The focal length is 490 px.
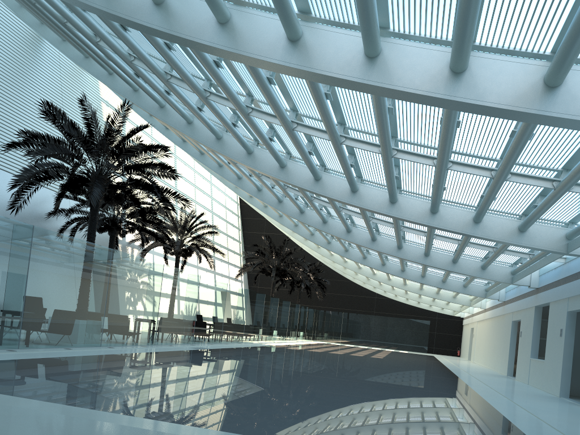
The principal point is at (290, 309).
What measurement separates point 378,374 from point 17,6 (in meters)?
15.1

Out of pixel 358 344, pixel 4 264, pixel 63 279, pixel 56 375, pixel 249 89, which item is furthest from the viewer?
pixel 358 344

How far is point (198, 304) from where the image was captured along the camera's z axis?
18.8m

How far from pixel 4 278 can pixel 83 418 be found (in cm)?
648

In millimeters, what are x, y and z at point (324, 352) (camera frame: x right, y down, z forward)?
(1725, 2146, 24864)

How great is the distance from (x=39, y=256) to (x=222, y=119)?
495 centimetres

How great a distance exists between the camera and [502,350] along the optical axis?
21619 millimetres

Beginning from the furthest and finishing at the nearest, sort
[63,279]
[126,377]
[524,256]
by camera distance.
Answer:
[524,256] > [63,279] > [126,377]

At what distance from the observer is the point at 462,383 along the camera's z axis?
14451 mm

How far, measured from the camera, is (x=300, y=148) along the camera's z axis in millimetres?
9964

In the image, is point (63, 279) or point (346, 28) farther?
point (63, 279)

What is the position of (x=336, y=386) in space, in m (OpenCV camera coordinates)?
(0.97, 1.61, 10.27)

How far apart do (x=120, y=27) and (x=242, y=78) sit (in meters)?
2.15

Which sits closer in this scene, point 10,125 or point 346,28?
point 346,28

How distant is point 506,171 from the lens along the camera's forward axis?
765 centimetres

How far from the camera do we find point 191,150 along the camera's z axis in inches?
771

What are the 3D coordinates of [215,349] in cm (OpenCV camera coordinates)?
(-272, 145, 1802)

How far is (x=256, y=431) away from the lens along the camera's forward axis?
5.26 m

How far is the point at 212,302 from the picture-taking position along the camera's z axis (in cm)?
2006

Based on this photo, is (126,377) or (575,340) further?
(575,340)

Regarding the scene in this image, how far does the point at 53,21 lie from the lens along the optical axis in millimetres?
11305

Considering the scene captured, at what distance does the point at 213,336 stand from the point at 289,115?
12.7 m

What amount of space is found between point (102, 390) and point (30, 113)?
18.0 metres
